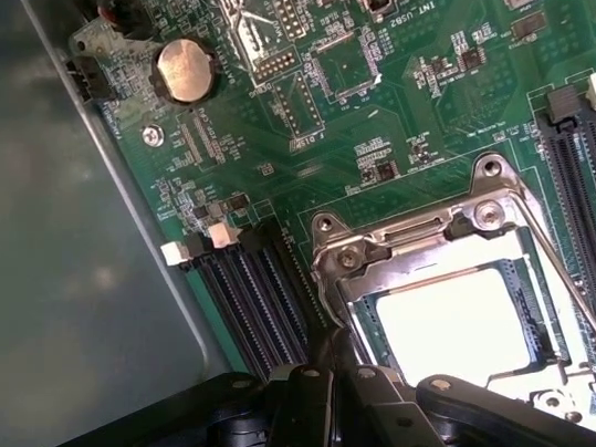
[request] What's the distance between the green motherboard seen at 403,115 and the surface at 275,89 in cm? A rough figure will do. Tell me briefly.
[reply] Roughly 4 cm in a straight line.
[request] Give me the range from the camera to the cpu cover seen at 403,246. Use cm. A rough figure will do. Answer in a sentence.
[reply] The depth is 14 cm.
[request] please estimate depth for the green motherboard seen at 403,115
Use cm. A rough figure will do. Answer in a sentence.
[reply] It's roughly 13 cm from the lens.
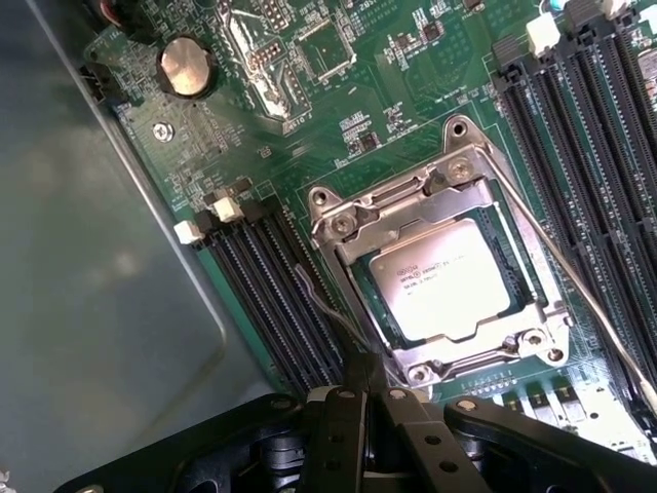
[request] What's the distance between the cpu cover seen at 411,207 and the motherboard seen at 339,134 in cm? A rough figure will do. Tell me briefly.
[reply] Roughly 4 cm in a straight line.
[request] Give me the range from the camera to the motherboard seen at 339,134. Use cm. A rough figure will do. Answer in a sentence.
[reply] The depth is 15 cm.
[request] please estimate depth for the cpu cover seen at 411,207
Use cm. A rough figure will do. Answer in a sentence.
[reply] It's roughly 14 cm from the lens.
